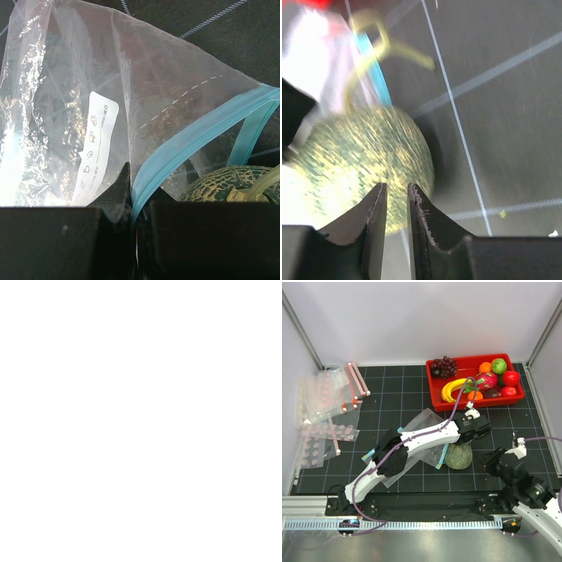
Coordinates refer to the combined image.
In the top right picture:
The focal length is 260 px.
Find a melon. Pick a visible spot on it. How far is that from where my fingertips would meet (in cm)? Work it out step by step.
Where the fingertips would meet: pixel (395, 189), depth ≈ 14.9 cm
Melon: pixel (360, 158), depth ≈ 18.7 cm
Forward = object depth - fingertip depth = 18.7 - 14.9 = 3.8 cm
Right of the fingertips ≈ -2.6 cm
Down from the fingertips ≈ -1.7 cm
Straight-line distance = √(forward² + right² + down²) = √(3.8² + (-2.6)² + (-1.7)²) = 4.9 cm
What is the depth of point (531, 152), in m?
0.20
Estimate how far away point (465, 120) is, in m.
0.23
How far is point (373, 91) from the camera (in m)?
0.31
